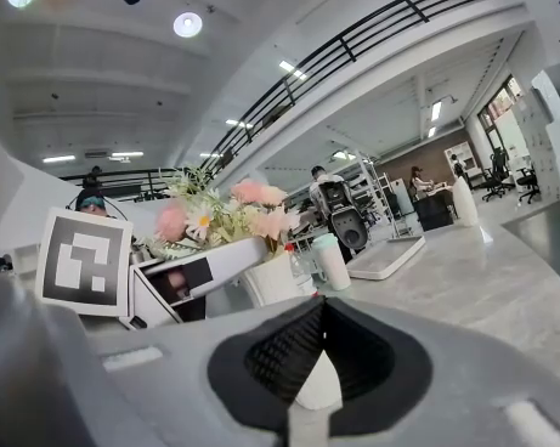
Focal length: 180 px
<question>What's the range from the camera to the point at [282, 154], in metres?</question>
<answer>3.821 metres</answer>
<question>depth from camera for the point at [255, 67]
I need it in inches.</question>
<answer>157.1 inches</answer>
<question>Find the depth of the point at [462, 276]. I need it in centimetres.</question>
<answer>32.2 centimetres</answer>
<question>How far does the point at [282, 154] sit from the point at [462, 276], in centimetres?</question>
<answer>388.4 centimetres</answer>
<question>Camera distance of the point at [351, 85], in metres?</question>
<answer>2.208 metres</answer>
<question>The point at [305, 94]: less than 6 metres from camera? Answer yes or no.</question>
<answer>yes</answer>
